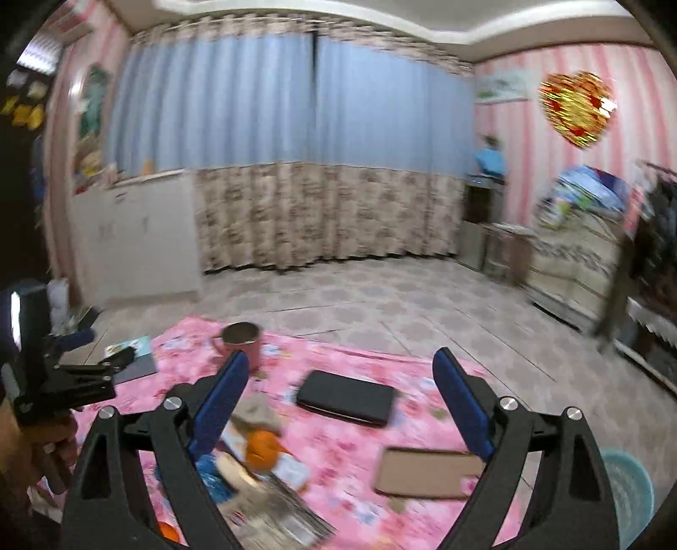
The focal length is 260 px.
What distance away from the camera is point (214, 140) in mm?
1824

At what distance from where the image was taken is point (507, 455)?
0.164 ft

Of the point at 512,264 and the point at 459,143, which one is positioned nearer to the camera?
the point at 512,264

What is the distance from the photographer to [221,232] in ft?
7.022

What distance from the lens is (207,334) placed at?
51.9 centimetres

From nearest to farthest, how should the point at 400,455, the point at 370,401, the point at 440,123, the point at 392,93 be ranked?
the point at 400,455, the point at 370,401, the point at 392,93, the point at 440,123

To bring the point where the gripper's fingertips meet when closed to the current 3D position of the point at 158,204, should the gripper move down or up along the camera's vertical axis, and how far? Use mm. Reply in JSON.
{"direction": "up", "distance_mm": 513}

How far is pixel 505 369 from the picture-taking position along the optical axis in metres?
1.065

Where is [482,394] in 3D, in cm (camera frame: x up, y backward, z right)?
(-4.5, -8.3, 5.6)

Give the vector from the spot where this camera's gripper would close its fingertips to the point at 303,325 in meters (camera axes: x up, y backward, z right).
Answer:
(-0.234, -1.342, -0.208)

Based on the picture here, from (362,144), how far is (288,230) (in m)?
1.086

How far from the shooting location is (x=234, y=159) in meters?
1.960

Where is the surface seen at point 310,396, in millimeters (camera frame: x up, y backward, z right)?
(-178, -362, -43)

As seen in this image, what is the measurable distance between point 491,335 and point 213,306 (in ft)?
5.901

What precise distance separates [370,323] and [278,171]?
1.511m

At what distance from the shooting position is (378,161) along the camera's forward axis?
2366mm

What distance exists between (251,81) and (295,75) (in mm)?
410

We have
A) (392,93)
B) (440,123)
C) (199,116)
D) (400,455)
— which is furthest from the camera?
(440,123)

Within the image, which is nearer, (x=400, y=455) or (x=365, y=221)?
(x=400, y=455)

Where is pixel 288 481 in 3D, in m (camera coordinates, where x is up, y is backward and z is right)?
(-0.231, -0.225, -0.058)

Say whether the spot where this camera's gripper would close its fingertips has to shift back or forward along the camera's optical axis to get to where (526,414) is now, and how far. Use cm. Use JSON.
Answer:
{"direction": "back", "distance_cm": 6.6}

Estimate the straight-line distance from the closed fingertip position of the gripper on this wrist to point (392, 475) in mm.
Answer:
238

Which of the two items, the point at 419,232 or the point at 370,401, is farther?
the point at 419,232

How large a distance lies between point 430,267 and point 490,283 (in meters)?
0.656

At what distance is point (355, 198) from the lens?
2.435m

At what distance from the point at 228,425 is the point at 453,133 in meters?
3.184

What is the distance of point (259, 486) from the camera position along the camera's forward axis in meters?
0.194
